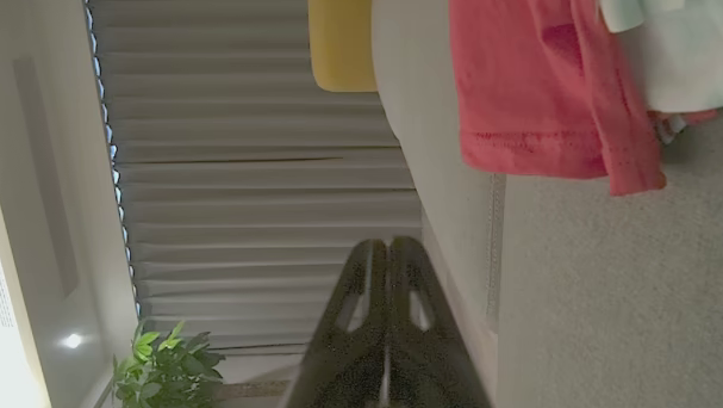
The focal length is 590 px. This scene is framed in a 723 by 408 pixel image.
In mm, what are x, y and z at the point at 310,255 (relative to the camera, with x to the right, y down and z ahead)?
(-369, 376, 4267)

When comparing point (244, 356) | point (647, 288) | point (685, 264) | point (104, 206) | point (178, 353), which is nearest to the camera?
point (685, 264)

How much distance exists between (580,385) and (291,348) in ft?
14.265

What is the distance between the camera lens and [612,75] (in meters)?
0.180

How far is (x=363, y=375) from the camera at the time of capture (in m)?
0.076

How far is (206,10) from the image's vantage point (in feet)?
12.185

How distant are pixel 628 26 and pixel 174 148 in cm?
406.4

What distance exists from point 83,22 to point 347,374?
4182 mm

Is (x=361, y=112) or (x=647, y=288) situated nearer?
(x=647, y=288)

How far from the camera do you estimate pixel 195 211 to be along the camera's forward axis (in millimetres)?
4142

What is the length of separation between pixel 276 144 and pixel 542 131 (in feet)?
12.623

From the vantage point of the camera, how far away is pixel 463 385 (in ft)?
0.232

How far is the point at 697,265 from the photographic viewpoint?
18.5 centimetres

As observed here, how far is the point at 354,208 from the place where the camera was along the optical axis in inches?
163.40

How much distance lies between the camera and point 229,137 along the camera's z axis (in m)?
3.974

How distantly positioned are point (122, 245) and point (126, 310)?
1.742 ft

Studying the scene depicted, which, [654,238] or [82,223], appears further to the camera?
[82,223]

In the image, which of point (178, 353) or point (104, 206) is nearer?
point (178, 353)

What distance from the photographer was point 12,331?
341.5cm

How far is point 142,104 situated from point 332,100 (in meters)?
1.247

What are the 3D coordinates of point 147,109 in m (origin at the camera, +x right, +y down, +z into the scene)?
(-1.407, -0.622, 3.909)

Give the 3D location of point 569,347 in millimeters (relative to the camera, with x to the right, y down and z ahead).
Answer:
(103, 71, 285)

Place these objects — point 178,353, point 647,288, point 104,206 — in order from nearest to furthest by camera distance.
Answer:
point 647,288
point 178,353
point 104,206
